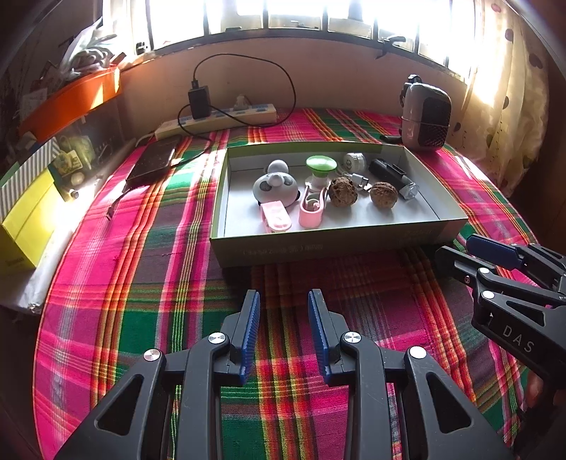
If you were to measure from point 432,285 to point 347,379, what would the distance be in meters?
0.139

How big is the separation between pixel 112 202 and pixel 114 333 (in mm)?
199

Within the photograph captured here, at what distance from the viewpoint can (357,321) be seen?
0.458 ft

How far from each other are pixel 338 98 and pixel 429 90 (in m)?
0.274

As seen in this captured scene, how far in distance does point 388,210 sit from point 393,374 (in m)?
0.187

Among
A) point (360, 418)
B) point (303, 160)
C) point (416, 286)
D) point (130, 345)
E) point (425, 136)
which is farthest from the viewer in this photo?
point (425, 136)

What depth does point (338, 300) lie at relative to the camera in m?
0.152

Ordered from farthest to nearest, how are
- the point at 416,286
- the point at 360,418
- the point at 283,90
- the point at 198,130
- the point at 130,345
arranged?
the point at 283,90 > the point at 198,130 > the point at 416,286 > the point at 130,345 > the point at 360,418

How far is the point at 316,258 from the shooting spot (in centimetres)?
17.2

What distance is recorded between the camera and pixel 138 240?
0.629 ft

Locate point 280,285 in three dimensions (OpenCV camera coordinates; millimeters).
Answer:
(-2, 34, 161)

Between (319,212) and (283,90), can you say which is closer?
(319,212)

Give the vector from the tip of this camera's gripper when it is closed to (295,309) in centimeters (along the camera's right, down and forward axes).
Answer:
(0.9, 1.3, 1.8)

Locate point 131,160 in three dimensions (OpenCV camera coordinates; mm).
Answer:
(-296, -155, 329)

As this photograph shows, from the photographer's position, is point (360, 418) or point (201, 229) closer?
point (360, 418)

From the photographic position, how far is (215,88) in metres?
0.409

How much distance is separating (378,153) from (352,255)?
17.0cm

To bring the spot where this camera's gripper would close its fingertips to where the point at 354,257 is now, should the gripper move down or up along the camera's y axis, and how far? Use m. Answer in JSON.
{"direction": "up", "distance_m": 0.021}

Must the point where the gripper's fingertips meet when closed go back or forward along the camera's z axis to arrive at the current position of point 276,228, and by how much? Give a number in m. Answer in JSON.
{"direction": "forward", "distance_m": 0.030}

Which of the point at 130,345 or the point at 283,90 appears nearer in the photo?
the point at 130,345

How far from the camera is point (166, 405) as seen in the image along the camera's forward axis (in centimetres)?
5.1

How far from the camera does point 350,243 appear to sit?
16.2 centimetres

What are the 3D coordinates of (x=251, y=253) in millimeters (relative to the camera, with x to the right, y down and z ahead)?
(-23, 9, 157)

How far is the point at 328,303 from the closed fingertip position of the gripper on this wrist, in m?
0.040

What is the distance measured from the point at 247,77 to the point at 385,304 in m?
0.527

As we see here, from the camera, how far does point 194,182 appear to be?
0.253m

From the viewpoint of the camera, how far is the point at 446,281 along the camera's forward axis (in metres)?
0.156
